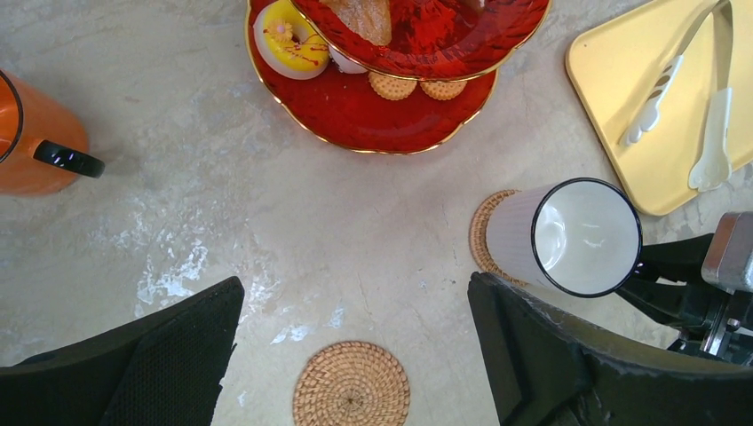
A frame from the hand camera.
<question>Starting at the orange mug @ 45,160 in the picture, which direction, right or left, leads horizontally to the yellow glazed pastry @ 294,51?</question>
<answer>right</answer>
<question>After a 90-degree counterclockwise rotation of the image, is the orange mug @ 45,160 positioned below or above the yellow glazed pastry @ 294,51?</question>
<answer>below</answer>
